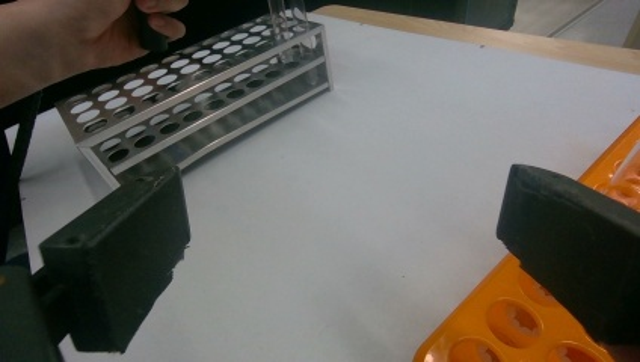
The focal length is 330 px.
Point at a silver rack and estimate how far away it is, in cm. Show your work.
Position in the image: (236, 92)
Endpoints: (82, 152), (326, 47)
Size in the image = sqrt((326 - 82)^2 + (152 - 47)^2) = 266 px
True size: about 24.1 cm
Distance from the camera = focal length * true size / size in the image = 330 * 24.1 / 266 = 29.9 cm
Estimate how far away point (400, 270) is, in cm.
19.9
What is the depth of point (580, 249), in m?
0.07
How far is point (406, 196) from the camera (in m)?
0.24
